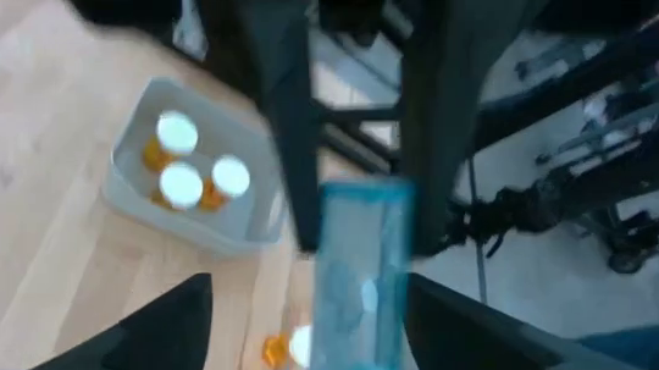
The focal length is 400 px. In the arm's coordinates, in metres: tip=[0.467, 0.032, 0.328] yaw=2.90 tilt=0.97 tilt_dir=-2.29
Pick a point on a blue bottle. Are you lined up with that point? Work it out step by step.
Blue bottle: at (359, 304)
Spot straight below the gripper: (309, 292)
Error right in the image ≈ 0.001 m
Error up in the image ≈ -0.007 m
Image right, in the arm's axes = (cos(yaw), sin(yaw)) = (cos(2.90), sin(2.90)) = (-0.971, 0.239)
Image up, in the arm's axes = (-sin(yaw), cos(yaw)) = (-0.239, -0.971)
Move = error right * image right + error up * image up = 0.001 * (-0.971, 0.239) + (-0.007) * (-0.239, -0.971) = (0.001, 0.007) m
Goal = tip + move = (0.467, 0.032) + (0.001, 0.007) = (0.468, 0.039) m
Length of the move = sqrt(0.001^2 + 0.007^2) = 0.007 m
Lined up (within 0.02 m)? 0.007 < 0.02, so yes
